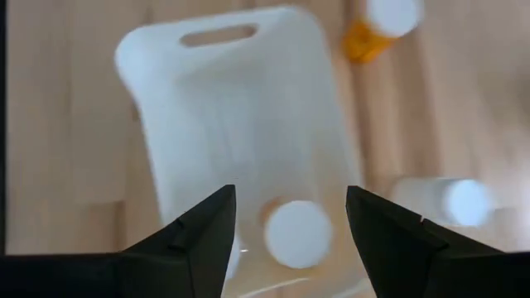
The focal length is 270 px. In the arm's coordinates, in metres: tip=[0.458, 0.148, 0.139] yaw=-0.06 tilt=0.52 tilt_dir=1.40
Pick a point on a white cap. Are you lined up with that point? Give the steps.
White cap: pixel (299, 231)
Going straight down, the gripper lands at: (270, 193)
Gap right in the picture ~ 0.013 m
Gap up in the picture ~ -0.023 m
Picture right, in the arm's axes = (cos(yaw), sin(yaw)) = (cos(-0.06), sin(-0.06)) = (0.998, -0.060)
Picture up, in the arm's axes = (-sin(yaw), cos(yaw)) = (0.060, 0.998)
Move = gap right * picture right + gap up * picture up = 0.013 * (0.998, -0.060) + (-0.023) * (0.060, 0.998) = (0.012, -0.024) m
New position = tip + move = (0.458, 0.148) + (0.012, -0.024) = (0.470, 0.124) m
Distance to move = sqrt(0.012**2 + (-0.024)**2) = 0.027 m
Lined up (within 0.02 m)? 0.027 >= 0.02, so no
